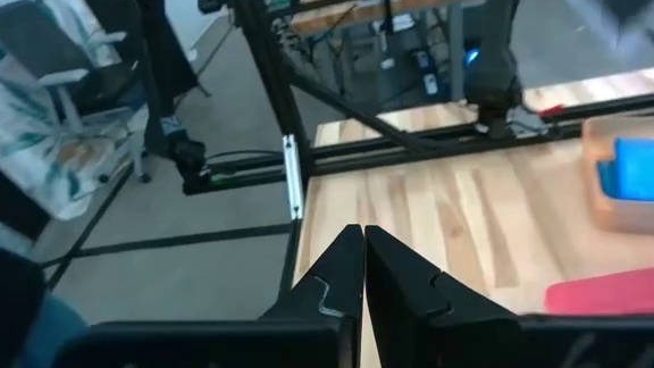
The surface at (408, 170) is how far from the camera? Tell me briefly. From the viewpoint of this photo, the surface at (408, 170) is 27.2 in away.
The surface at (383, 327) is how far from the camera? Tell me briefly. From the viewpoint of this photo, the surface at (383, 327) is 3.3 in away.
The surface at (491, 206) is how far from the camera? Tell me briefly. From the viewpoint of this photo, the surface at (491, 206) is 22.9 in away.
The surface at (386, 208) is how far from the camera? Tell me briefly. From the viewpoint of this photo, the surface at (386, 208) is 24.9 in away.
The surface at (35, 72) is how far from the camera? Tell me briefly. From the viewpoint of this photo, the surface at (35, 72) is 82.4 in away.
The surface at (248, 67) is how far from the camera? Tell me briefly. From the viewpoint of this photo, the surface at (248, 67) is 139.3 in away.
